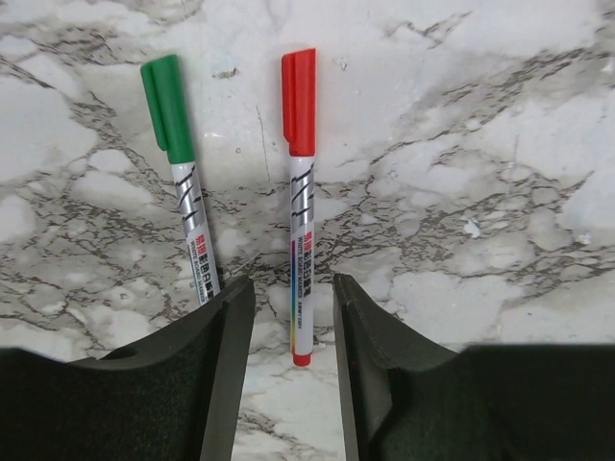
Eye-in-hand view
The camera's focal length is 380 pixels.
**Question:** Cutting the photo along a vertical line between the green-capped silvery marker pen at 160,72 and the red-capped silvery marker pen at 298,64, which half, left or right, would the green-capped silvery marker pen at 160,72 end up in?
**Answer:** Left

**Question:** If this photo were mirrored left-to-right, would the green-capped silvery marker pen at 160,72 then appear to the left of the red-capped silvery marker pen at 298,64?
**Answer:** No

